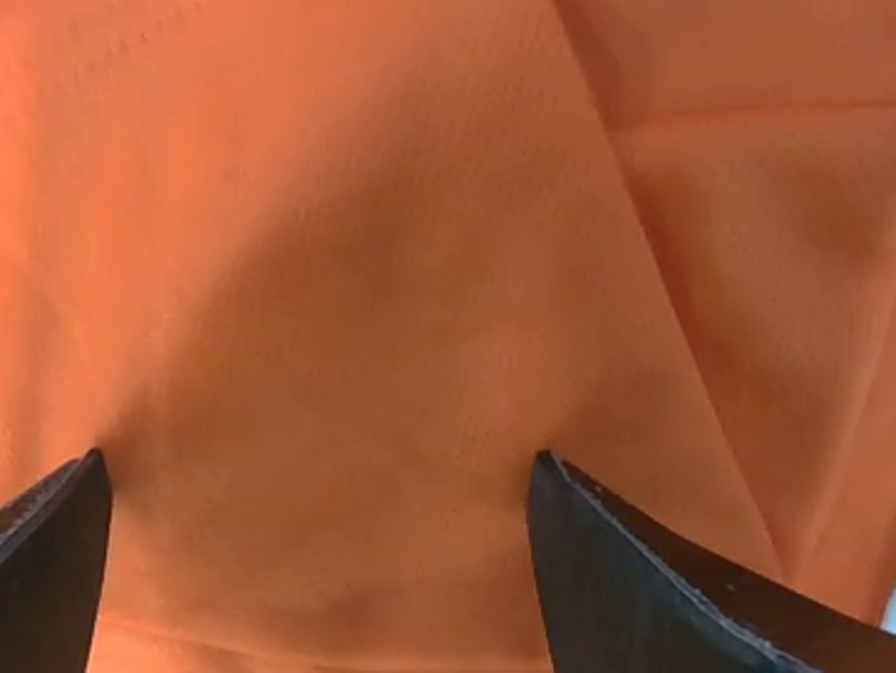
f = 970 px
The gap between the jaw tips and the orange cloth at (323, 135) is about 5.2 cm.
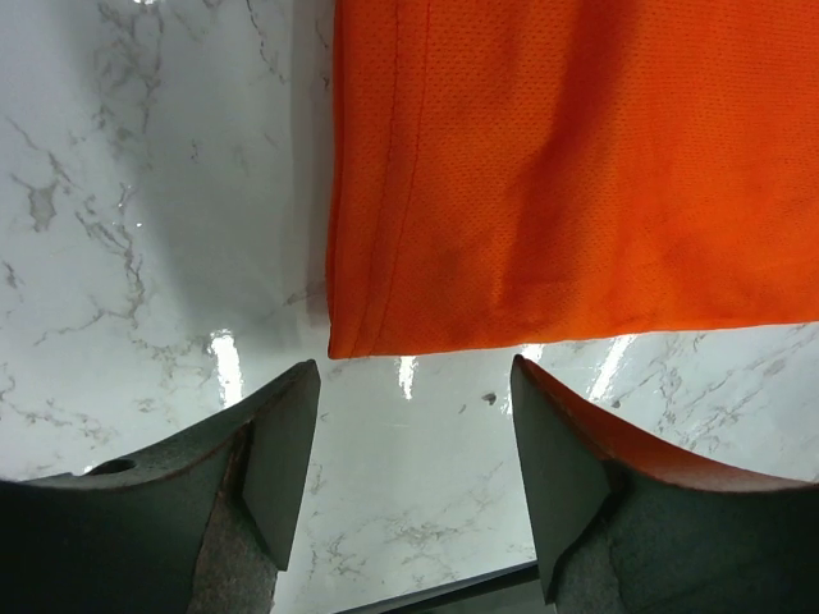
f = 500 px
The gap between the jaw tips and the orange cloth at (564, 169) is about 7.1 cm.
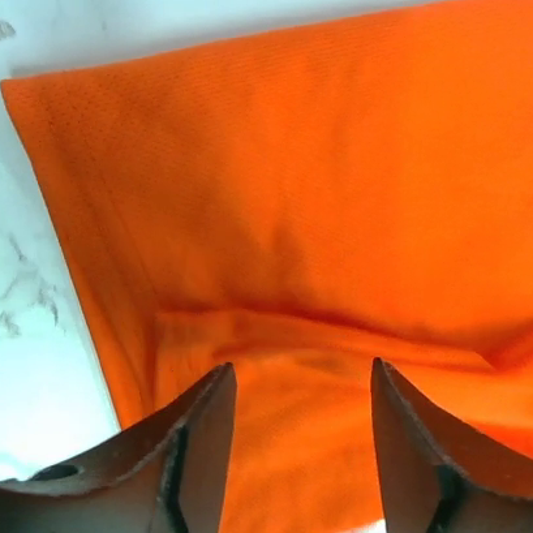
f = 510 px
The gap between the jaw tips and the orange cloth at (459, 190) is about 8.4 cm.
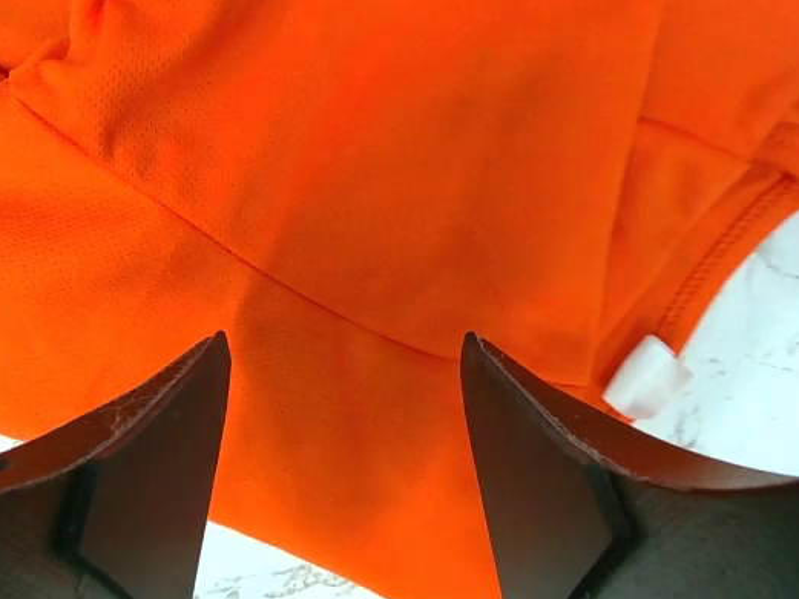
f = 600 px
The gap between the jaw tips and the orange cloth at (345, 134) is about 5.9 cm.
